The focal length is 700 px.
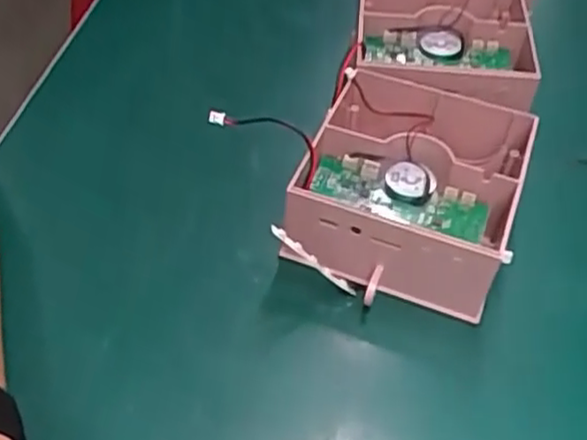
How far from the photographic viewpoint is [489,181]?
33.4 cm

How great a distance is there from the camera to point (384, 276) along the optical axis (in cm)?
33.4

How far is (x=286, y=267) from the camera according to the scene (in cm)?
35.2

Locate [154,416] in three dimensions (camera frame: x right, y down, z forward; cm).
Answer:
(-6.1, 8.6, 30.2)

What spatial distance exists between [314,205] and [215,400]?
9.9cm

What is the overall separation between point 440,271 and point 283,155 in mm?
102

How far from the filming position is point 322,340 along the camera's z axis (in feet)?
1.10

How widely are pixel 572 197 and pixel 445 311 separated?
0.14 meters

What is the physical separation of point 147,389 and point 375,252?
0.12m

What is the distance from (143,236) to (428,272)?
15.7 cm

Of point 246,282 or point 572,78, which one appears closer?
point 246,282

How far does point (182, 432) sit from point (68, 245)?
5.20 inches

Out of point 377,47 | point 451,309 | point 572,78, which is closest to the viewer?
point 451,309

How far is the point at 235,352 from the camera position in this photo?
329 millimetres

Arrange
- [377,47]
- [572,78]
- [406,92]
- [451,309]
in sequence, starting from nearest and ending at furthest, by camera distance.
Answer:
[451,309]
[406,92]
[377,47]
[572,78]

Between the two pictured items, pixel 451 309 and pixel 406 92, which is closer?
pixel 451 309

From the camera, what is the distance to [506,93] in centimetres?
40.0

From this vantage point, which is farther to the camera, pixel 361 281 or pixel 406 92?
pixel 406 92

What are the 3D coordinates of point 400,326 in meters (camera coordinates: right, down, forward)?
(0.052, 0.052, 0.341)

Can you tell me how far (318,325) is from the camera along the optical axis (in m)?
0.34

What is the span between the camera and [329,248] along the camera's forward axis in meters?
0.34

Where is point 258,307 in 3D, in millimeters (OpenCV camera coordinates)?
(-17, 43, 341)

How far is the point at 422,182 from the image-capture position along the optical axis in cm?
33.8
